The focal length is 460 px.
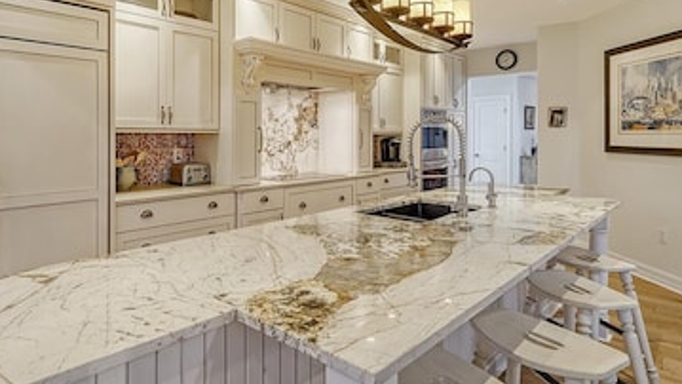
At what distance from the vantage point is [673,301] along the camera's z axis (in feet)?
12.8

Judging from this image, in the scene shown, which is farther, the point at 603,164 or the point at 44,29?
the point at 603,164

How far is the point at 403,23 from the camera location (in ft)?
7.13

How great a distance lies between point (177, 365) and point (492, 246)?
1163 mm

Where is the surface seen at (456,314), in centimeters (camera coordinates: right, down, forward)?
(26, 27, 114)

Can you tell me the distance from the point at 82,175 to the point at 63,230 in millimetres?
300

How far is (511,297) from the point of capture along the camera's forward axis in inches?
105

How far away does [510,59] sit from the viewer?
617 cm

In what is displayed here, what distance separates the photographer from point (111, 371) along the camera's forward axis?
97 cm

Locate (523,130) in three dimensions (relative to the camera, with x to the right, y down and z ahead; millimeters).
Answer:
(2842, -1026, 7598)

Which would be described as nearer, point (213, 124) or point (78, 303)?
point (78, 303)

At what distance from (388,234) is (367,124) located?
2824 millimetres

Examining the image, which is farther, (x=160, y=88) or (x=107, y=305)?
(x=160, y=88)

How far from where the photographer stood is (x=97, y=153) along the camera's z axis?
245 cm

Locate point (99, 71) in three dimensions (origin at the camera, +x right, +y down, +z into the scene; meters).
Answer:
(-1.34, -0.67, 2.39)

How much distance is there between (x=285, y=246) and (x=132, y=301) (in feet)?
2.07

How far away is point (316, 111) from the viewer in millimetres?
4653

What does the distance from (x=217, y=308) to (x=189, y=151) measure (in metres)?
2.74

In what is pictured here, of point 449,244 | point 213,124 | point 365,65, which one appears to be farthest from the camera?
point 365,65

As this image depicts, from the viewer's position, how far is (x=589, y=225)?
2.20 meters

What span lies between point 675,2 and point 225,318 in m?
4.51

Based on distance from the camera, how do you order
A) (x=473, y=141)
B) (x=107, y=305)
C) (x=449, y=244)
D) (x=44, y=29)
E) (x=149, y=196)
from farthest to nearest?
1. (x=473, y=141)
2. (x=149, y=196)
3. (x=44, y=29)
4. (x=449, y=244)
5. (x=107, y=305)

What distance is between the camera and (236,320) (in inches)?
44.7
